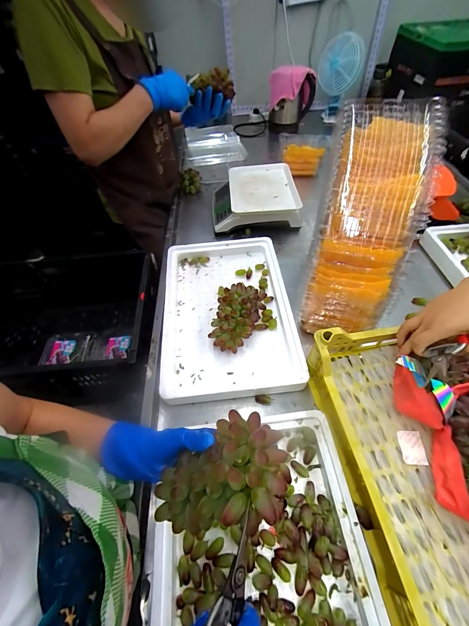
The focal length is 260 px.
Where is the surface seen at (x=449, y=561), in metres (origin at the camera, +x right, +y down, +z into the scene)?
(0.294, 0.339, 0.358)

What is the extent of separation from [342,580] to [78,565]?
389 millimetres

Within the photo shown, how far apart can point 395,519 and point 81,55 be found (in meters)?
1.101

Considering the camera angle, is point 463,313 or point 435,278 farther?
point 435,278

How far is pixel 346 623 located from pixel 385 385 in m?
0.344

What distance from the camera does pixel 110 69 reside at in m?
0.660

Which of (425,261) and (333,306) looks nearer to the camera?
(333,306)

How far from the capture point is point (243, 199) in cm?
82.6

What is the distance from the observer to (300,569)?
14.58 inches

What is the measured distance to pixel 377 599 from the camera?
340 millimetres

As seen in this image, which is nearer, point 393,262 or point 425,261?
point 393,262

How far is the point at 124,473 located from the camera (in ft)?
1.045

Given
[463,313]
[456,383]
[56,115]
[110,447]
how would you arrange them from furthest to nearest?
1. [56,115]
2. [456,383]
3. [463,313]
4. [110,447]

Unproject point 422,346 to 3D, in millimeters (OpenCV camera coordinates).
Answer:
(300, 53, 422)

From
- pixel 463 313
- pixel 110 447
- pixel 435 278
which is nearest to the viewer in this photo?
pixel 110 447

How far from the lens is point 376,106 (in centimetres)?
48.7

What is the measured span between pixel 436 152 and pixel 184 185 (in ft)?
2.668

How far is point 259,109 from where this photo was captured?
1364 mm

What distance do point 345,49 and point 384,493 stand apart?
5.048 ft

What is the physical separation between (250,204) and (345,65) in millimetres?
902

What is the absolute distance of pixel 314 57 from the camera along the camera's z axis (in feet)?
4.075

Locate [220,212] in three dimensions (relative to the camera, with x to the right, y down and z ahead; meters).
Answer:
(-0.045, -0.327, 0.867)

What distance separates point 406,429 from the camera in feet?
1.504
